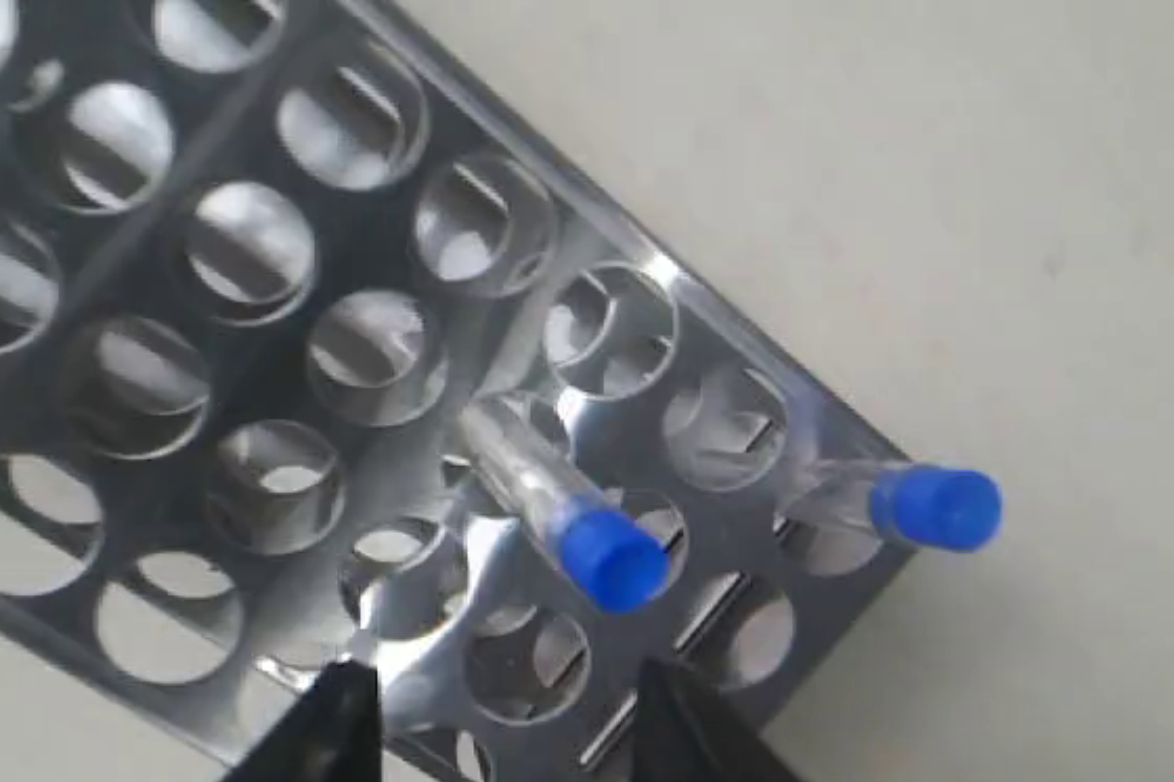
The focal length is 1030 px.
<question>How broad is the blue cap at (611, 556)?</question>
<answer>Approx. 1.5 centimetres.</answer>
